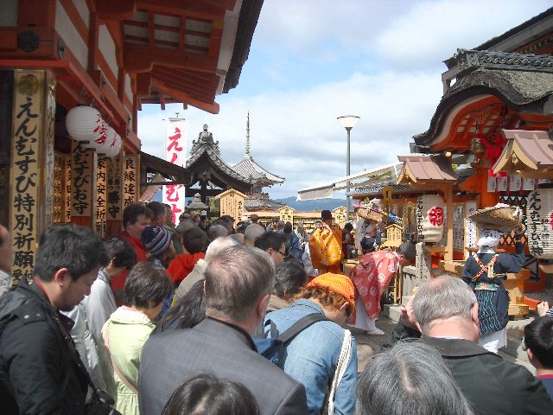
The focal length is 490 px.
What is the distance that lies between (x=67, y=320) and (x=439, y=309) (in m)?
1.70

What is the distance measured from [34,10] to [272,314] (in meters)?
3.44

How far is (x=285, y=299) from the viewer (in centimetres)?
312

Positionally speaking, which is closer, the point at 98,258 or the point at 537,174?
the point at 98,258

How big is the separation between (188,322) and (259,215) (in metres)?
23.1

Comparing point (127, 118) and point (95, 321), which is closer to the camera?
point (95, 321)

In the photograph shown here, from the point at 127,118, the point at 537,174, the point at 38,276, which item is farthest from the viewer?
the point at 127,118

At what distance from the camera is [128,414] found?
2744mm

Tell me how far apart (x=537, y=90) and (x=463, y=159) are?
2.95 meters

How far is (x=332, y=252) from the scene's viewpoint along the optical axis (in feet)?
26.8

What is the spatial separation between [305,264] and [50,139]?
4.52 metres

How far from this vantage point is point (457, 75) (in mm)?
8438

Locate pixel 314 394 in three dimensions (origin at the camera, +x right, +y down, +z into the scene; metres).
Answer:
(0.18, 0.88, 2.31)

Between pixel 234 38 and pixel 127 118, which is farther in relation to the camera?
pixel 127 118

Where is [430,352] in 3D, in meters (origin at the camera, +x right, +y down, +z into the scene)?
(0.47, 0.44, 1.49)

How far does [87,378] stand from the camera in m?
2.08

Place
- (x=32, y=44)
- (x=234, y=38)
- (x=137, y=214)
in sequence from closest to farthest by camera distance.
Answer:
(x=32, y=44), (x=137, y=214), (x=234, y=38)

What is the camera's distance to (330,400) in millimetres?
2365

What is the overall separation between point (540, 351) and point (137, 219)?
380cm

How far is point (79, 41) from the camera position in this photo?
5.54 m

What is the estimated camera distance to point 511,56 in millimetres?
8078

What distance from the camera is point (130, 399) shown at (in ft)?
9.09

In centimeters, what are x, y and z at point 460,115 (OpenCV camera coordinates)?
(312, -156, 834)
